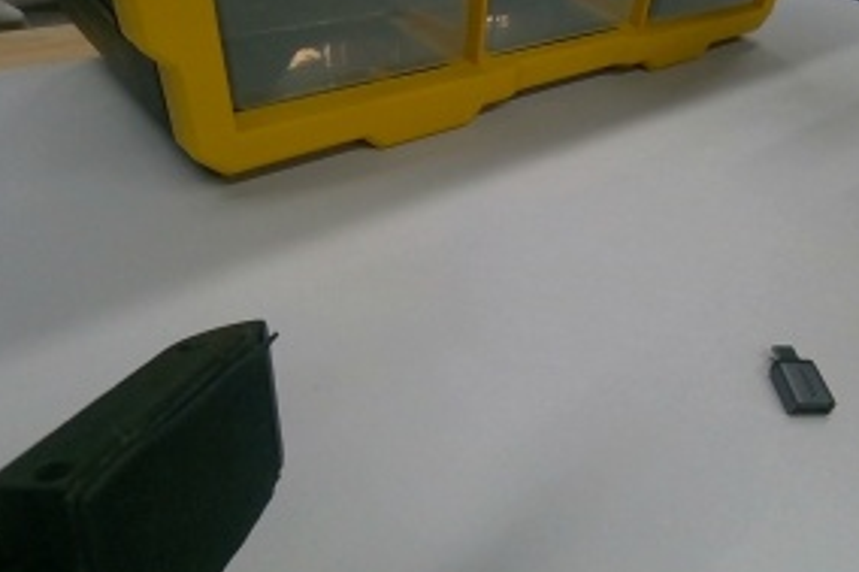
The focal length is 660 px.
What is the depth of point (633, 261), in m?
0.254
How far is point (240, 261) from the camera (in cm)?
22.4
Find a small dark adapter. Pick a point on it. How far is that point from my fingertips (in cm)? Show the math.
Where the fingertips would meet: at (579, 346), depth ≈ 11.4 cm
Small dark adapter: at (800, 382), depth ≈ 20.9 cm
Ahead = object depth − fingertip depth = 20.9 − 11.4 = 9.5 cm
Right of the fingertips ≈ 7.8 cm
Down from the fingertips ≈ 1.8 cm
Straight-line distance = √(ahead² + right² + down²) = √(9.5² + 7.8² + 1.8²) = 12.4 cm
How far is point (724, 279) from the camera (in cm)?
25.4
